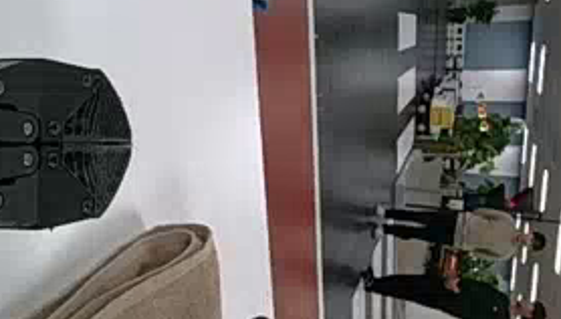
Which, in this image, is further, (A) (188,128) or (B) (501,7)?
(B) (501,7)

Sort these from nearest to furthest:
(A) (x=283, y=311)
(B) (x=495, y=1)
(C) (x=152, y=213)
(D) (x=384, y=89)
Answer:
1. (C) (x=152, y=213)
2. (A) (x=283, y=311)
3. (D) (x=384, y=89)
4. (B) (x=495, y=1)

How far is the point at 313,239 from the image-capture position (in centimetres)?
332.5

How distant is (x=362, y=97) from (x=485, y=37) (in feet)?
35.13

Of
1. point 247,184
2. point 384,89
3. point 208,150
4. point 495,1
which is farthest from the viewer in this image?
point 495,1

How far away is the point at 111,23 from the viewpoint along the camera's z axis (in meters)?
0.30

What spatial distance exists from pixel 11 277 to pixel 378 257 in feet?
19.08

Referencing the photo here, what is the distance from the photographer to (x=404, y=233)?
519.7cm

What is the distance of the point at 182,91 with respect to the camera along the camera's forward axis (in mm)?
383

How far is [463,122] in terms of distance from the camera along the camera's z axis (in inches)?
356.82

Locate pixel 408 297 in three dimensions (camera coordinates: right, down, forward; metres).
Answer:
(1.364, 1.470, 4.705)

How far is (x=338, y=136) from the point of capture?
12.302 ft

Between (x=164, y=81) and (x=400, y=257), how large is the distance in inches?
279.94

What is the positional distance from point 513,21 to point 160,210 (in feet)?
48.88

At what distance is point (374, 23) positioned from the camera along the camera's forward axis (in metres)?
4.82

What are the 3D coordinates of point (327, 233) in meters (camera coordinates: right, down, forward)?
(0.393, 0.609, 3.656)

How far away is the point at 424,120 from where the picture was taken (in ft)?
28.19

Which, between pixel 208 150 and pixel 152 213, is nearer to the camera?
pixel 152 213

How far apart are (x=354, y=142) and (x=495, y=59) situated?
11133mm

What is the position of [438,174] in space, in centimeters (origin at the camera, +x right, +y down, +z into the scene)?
(326.0, 30.7, 902.5)

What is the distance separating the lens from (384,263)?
6.09m

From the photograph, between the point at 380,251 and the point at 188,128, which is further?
the point at 380,251

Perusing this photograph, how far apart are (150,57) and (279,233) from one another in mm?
2400
